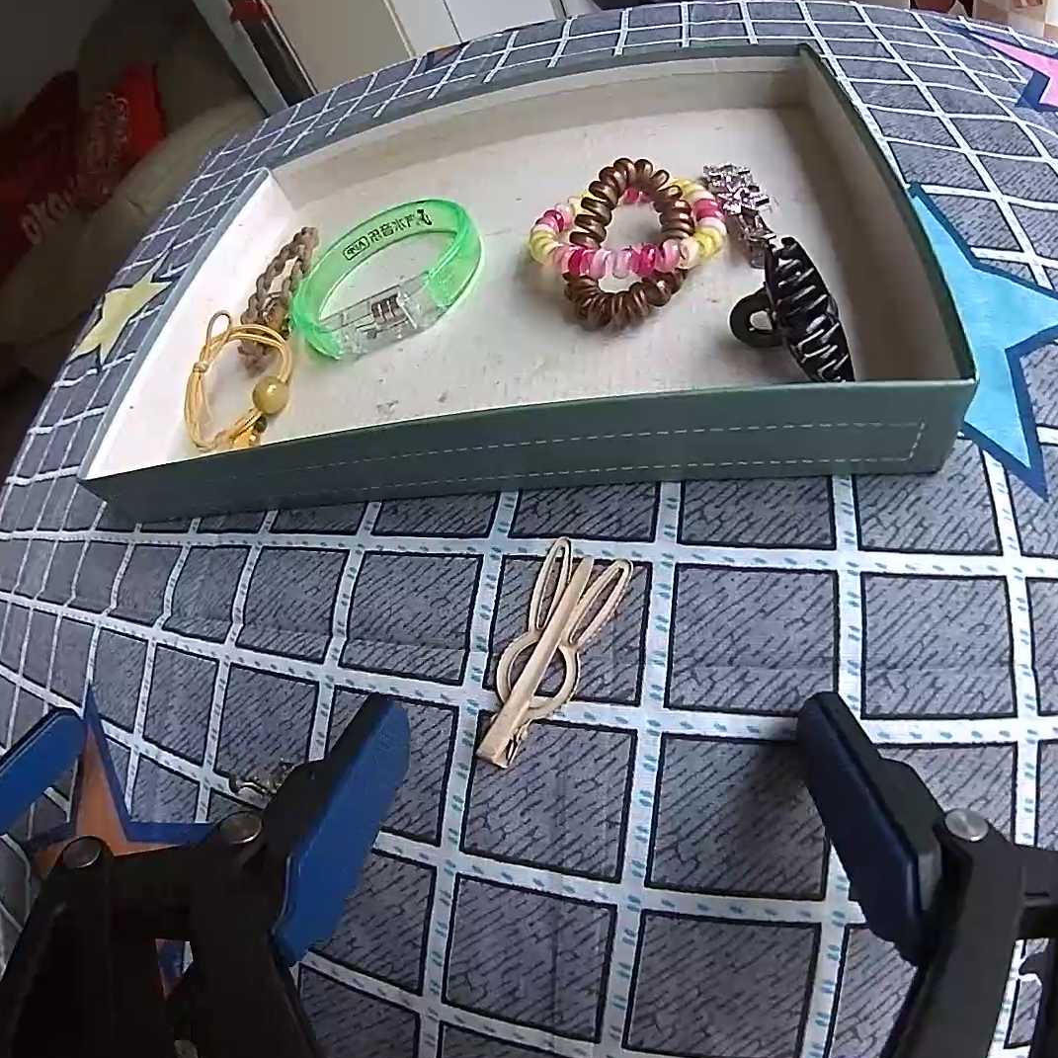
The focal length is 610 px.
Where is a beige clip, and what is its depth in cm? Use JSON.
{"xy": [564, 621], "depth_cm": 13.9}
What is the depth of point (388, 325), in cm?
18.8
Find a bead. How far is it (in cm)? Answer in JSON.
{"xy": [268, 394], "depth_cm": 18.8}
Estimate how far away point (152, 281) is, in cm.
31.3
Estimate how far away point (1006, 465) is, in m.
0.132
